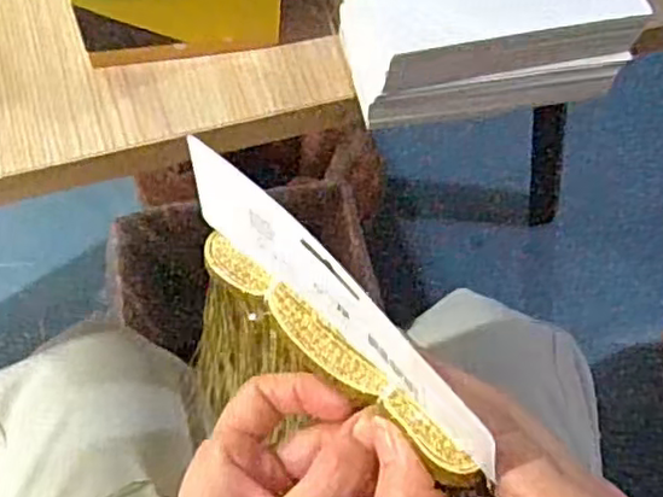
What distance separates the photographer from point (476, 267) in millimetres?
1301

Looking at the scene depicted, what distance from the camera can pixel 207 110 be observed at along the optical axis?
0.398 m

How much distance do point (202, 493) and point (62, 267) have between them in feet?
3.034

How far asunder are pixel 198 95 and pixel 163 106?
0.019 meters

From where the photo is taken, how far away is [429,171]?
122.7 centimetres

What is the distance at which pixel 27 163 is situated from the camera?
38.1 cm

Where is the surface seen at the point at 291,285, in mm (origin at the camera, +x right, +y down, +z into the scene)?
(-17, 15, 327)

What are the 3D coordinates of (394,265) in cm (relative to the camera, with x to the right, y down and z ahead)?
(10.0, 2.6, 130.9)

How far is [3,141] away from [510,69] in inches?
10.00

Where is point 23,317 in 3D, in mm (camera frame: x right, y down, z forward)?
(-452, 100, 1148)

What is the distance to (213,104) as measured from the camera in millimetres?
401

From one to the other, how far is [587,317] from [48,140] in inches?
40.30

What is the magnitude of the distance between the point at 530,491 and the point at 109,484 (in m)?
0.312

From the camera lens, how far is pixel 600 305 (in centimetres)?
122.9

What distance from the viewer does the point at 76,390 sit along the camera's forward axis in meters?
0.536

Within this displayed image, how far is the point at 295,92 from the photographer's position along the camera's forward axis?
0.410 m

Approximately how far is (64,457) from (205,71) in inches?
10.46

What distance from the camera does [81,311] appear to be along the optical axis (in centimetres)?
117.7
